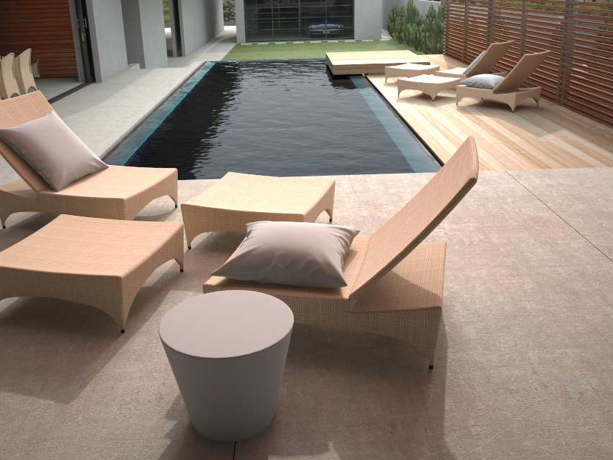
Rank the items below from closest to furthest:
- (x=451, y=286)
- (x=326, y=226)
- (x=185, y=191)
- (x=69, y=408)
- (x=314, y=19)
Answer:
(x=69, y=408) < (x=326, y=226) < (x=451, y=286) < (x=185, y=191) < (x=314, y=19)

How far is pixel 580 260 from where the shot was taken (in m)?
3.60

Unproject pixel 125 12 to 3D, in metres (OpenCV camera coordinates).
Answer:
(-4.80, -5.76, 16.34)

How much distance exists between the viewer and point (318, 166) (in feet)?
21.7

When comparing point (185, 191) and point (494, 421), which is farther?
point (185, 191)

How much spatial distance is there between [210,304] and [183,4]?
23075 mm

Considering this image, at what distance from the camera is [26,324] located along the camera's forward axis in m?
3.04

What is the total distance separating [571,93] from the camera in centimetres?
920

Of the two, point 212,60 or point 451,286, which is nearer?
point 451,286

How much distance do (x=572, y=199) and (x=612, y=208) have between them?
0.27 metres

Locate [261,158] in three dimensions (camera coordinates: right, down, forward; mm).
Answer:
(-506, -792, 6984)

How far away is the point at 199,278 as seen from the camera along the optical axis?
3478mm

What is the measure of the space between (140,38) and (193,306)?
15772mm

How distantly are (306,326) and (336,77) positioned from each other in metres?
10.5

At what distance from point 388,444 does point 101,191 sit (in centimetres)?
265

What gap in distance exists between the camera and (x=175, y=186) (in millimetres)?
4486

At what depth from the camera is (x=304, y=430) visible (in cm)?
230

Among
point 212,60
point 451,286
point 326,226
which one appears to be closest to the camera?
point 326,226

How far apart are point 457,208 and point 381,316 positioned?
205 centimetres

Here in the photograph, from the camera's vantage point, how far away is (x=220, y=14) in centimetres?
3623

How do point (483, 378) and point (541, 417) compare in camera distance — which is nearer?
point (541, 417)

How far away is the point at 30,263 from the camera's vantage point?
302 centimetres

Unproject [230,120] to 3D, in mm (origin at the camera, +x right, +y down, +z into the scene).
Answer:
(-1098, -1582, 9008)
